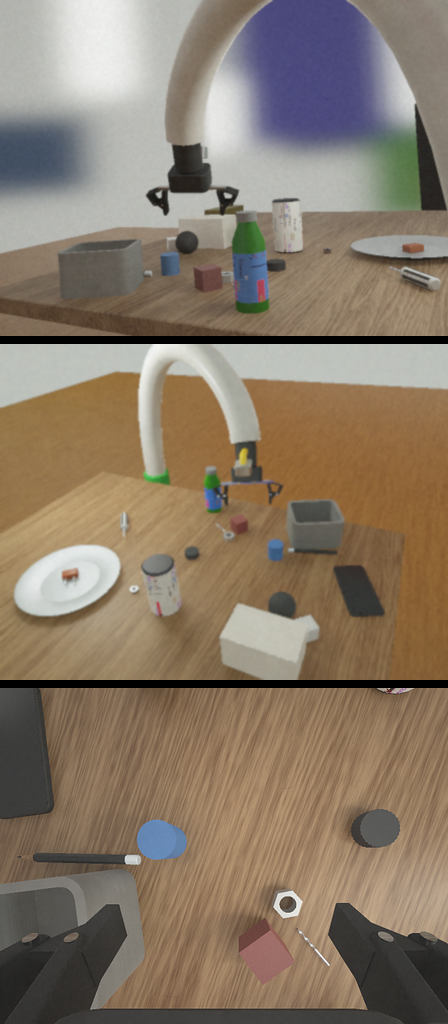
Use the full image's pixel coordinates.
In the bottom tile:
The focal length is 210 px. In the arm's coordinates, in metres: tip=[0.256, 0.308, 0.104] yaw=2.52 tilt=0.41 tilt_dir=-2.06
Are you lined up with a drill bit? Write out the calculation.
Drill bit: at (314, 948)
Where the gripper would land: (232, 883)
Offset right in the image ≈ 0.086 m
Offset up in the image ≈ -0.068 m
Image right, in the arm's axes = (cos(yaw), sin(yaw)) = (cos(2.52), sin(2.52)) = (-0.813, 0.582)
Image up, in the arm's axes = (-sin(yaw), cos(yaw)) = (-0.582, -0.813)
Move = offset right × image right + offset up × image up = 0.086 × (-0.813, 0.582) + (-0.068) × (-0.582, -0.813) = (-0.030, 0.105) m
New position = tip + move = (0.256, 0.308) + (-0.030, 0.105) = (0.226, 0.413) m
Length of the move = √((-0.030)² + 0.105²) = 0.109 m
Lined up (within 0.02 m)? 0.109 ≥ 0.02, so no
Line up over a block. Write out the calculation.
Block: at (264, 951)
Where the gripper would land: (232, 883)
Offset right in the image ≈ 0.029 m
Offset up in the image ≈ -0.057 m
Image right, in the arm's axes = (cos(yaw), sin(yaw)) = (cos(2.52), sin(2.52)) = (-0.813, 0.582)
Image up, in the arm's axes = (-sin(yaw), cos(yaw)) = (-0.582, -0.813)
Move = offset right × image right + offset up × image up = 0.029 × (-0.813, 0.582) + (-0.057) × (-0.582, -0.813) = (0.010, 0.063) m
New position = tip + move = (0.256, 0.308) + (0.010, 0.063) = (0.266, 0.371) m
Length of the move = √(0.010² + 0.063²) = 0.064 m
Lined up before moving (within 0.02 m)? 0.064 ≥ 0.02, so no
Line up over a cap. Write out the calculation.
Cap: at (375, 828)
Where the gripper would land: (232, 883)
Offset right in the image ≈ 0.137 m
Offset up in the image ≈ 0.055 m
Image right, in the arm's axes = (cos(yaw), sin(yaw)) = (cos(2.52), sin(2.52)) = (-0.813, 0.582)
Image up, in the arm's axes = (-sin(yaw), cos(yaw)) = (-0.582, -0.813)
Move = offset right × image right + offset up × image up = 0.137 × (-0.813, 0.582) + 0.055 × (-0.582, -0.813) = (-0.143, 0.035) m
New position = tip + move = (0.256, 0.308) + (-0.143, 0.035) = (0.113, 0.343) m
Length of the move = √((-0.143)² + 0.035²) = 0.147 m
Lined up before moving (within 0.02 m)? 0.147 ≥ 0.02, so no
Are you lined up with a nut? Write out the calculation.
Nut: at (293, 908)
Where the gripper would land: (232, 883)
Offset right in the image ≈ 0.062 m
Offset up in the image ≈ -0.025 m
Image right, in the arm's axes = (cos(yaw), sin(yaw)) = (cos(2.52), sin(2.52)) = (-0.813, 0.582)
Image up, in the arm's axes = (-sin(yaw), cos(yaw)) = (-0.582, -0.813)
Move = offset right × image right + offset up × image up = 0.062 × (-0.813, 0.582) + (-0.025) × (-0.582, -0.813) = (-0.036, 0.056) m
New position = tip + move = (0.256, 0.308) + (-0.036, 0.056) = (0.220, 0.364) m
Length of the move = √((-0.036)² + 0.056²) = 0.067 m
Lined up (within 0.02 m)? 0.067 ≥ 0.02, so no
